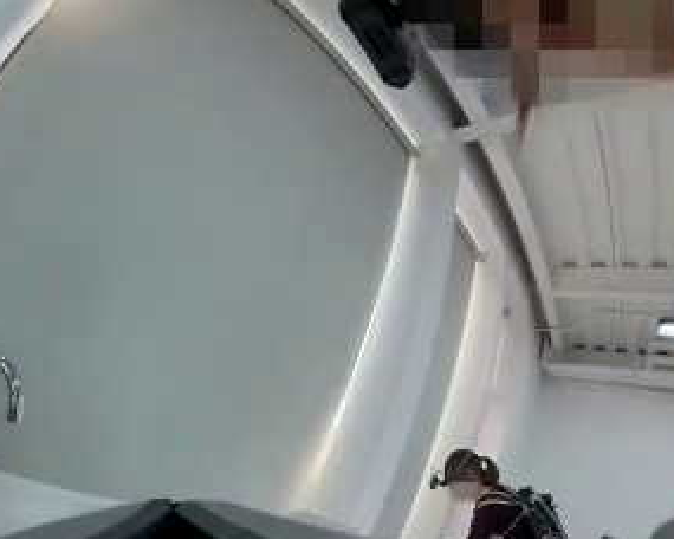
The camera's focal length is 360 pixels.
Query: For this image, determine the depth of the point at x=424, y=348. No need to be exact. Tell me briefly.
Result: In this image, the depth of the point at x=424, y=348 is roughly 163 cm.
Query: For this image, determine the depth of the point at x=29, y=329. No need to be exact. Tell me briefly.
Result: In this image, the depth of the point at x=29, y=329 is roughly 54 cm.
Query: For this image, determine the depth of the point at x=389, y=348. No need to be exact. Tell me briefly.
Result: In this image, the depth of the point at x=389, y=348 is roughly 154 cm.
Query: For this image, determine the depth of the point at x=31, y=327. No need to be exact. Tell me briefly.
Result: In this image, the depth of the point at x=31, y=327 is roughly 55 cm.
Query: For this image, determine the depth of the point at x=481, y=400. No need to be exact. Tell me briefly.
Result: In this image, the depth of the point at x=481, y=400 is roughly 227 cm.
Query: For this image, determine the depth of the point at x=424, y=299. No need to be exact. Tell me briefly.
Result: In this image, the depth of the point at x=424, y=299 is roughly 164 cm.
